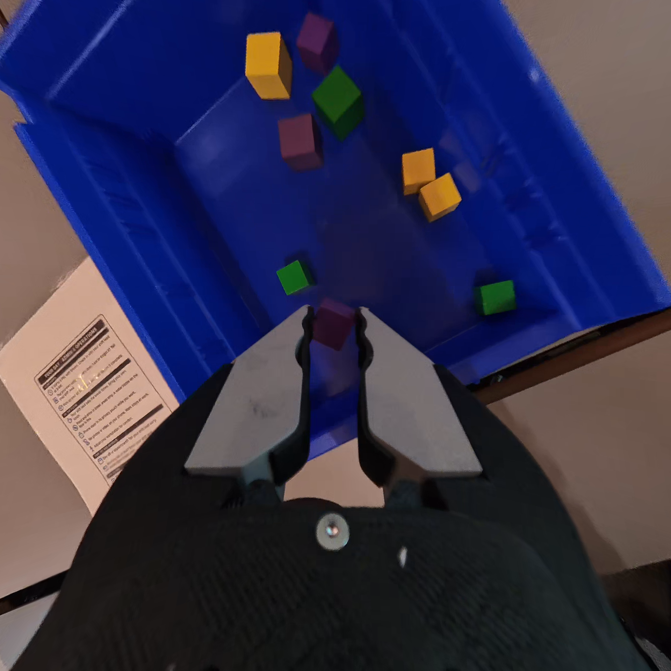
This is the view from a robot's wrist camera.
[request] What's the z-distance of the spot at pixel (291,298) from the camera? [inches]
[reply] Estimated at 9.4 in.
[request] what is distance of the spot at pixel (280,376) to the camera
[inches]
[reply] Somewhere near 3.5 in.
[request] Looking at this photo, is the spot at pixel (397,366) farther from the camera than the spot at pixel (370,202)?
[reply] no
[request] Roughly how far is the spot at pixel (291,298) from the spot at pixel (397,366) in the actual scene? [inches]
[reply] It comes to 6.4 in.
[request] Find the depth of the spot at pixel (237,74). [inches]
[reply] Around 8.6 in.
